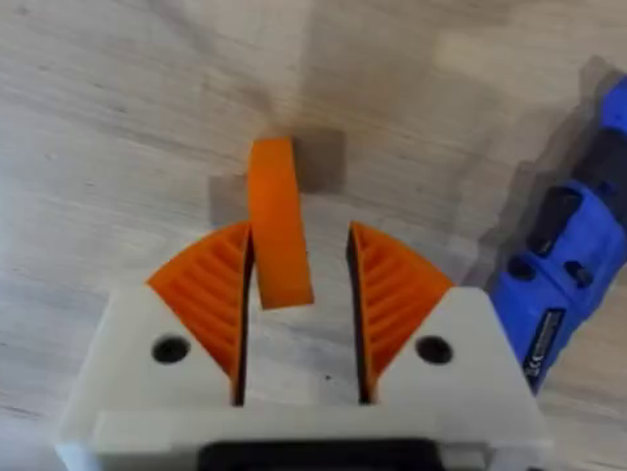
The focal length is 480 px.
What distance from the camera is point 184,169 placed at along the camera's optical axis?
0.25m

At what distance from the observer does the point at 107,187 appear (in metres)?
0.25

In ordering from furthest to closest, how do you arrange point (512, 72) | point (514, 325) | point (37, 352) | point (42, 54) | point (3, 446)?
point (3, 446)
point (37, 352)
point (514, 325)
point (512, 72)
point (42, 54)

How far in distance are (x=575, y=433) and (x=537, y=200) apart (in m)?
0.19

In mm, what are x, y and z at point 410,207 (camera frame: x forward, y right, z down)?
(267, 53, -16)

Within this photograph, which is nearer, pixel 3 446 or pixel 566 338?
pixel 566 338

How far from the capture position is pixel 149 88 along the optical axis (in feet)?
0.74

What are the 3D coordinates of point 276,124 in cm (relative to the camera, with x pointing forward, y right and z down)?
(24.1, -1.9, -5.6)

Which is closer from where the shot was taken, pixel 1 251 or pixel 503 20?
pixel 503 20

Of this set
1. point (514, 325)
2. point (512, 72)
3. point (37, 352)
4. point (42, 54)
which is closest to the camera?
point (42, 54)

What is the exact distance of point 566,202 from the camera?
0.799ft

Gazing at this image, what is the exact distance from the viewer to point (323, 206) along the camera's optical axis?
26.2 cm

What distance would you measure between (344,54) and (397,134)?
4.9 cm

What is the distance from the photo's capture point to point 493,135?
254 millimetres

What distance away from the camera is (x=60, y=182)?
9.55 inches

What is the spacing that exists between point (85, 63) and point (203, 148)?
2.63 inches

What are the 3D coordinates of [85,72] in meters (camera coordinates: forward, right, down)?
(0.221, -0.108, -0.078)

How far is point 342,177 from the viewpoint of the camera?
25.6 cm

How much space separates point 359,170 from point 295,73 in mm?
60

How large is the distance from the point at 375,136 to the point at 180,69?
0.335ft

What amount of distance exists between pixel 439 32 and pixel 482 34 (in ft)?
0.07

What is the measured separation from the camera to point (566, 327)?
26.1cm
